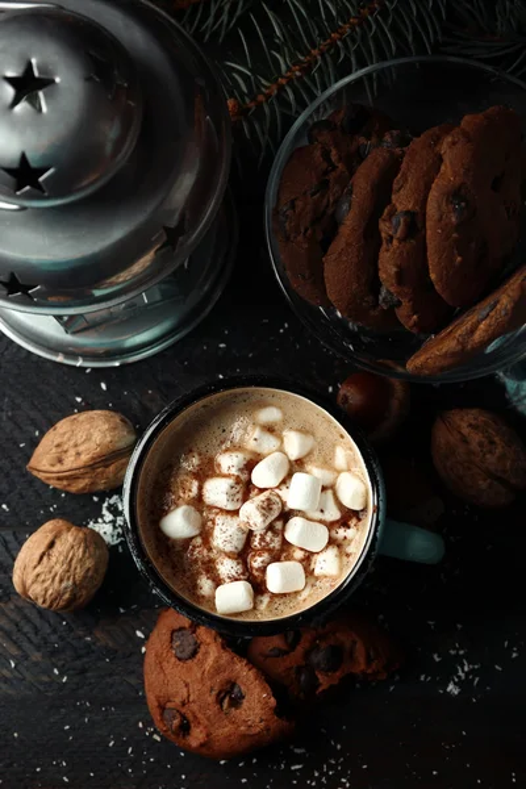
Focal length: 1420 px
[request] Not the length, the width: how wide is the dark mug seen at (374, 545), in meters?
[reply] Approximately 0.091 m
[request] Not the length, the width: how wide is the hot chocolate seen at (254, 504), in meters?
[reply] Approximately 0.085 m
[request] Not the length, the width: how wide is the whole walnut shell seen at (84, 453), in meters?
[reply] Approximately 0.030 m
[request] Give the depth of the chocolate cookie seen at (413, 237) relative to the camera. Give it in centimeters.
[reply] Approximately 44.4 cm
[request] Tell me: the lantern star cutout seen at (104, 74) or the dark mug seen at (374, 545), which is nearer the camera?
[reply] The lantern star cutout
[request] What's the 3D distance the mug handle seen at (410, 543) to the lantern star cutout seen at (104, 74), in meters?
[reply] Approximately 0.209 m
